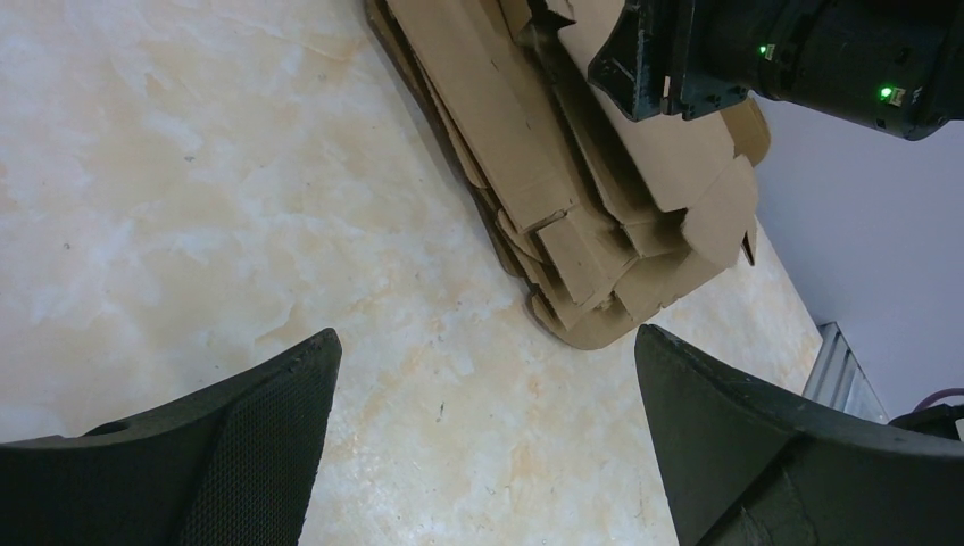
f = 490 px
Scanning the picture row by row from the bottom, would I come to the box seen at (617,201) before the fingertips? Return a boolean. False.
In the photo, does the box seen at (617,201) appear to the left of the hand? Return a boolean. false
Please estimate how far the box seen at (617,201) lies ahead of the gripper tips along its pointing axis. 197 mm forward.
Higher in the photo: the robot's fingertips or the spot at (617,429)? The robot's fingertips.
